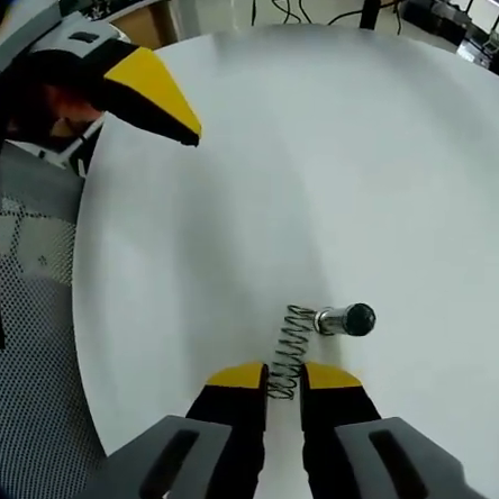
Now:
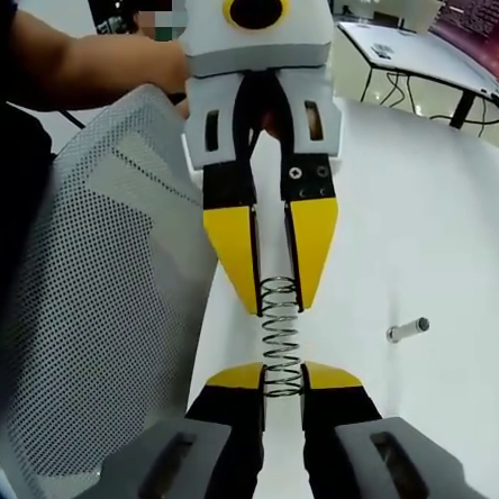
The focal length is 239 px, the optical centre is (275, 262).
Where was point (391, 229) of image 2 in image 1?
[283, 152]
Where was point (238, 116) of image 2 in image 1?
moved
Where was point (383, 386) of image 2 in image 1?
hidden
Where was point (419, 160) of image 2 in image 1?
[316, 61]
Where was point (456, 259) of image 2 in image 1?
[405, 167]
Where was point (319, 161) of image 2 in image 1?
moved
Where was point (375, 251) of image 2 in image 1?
[261, 192]
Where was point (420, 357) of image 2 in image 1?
[386, 345]
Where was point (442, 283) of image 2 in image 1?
[392, 210]
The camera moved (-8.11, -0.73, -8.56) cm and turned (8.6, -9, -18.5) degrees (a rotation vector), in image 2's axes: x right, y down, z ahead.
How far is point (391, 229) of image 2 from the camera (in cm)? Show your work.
Match in image 1: (283, 152)
Lens distortion: too large to triangulate
Depth ≈ 24.8 cm
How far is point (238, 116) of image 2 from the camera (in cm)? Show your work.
Match in image 1: it moved, so can't triangulate
Depth ≈ 10.5 cm
